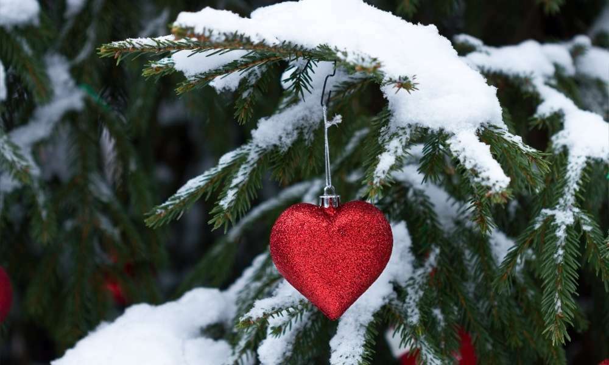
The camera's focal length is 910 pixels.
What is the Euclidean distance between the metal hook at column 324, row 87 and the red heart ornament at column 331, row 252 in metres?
0.102 meters
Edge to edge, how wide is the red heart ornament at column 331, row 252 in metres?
0.073 meters
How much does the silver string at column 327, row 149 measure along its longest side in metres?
0.059 meters
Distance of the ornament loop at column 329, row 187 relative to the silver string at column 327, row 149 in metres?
0.024 meters
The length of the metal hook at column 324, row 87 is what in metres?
0.029 meters
